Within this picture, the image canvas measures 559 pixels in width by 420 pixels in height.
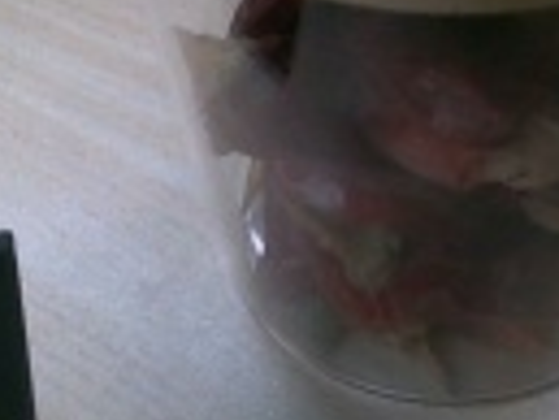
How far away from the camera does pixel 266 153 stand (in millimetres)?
92

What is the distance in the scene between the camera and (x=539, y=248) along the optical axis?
0.094 metres

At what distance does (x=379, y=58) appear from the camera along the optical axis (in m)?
0.073

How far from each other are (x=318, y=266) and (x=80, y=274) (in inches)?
1.86

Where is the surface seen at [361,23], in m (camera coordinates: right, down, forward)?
(0.006, -0.014, 0.070)

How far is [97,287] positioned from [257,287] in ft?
0.087

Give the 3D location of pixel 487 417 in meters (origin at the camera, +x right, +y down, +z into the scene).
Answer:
(0.027, 0.027, 0.119)

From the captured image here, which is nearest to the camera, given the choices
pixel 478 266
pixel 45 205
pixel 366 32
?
pixel 366 32

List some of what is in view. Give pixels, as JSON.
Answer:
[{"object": "glass jar", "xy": [457, 123]}]

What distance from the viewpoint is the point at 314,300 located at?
111 mm

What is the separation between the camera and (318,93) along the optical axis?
8.1 cm

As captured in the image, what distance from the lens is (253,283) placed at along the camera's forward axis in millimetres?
124

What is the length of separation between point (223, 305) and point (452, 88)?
0.067 meters

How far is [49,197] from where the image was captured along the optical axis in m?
0.146

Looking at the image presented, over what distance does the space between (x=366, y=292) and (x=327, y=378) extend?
1.03 inches

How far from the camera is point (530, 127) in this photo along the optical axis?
0.076 m

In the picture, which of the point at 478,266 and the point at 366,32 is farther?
the point at 478,266
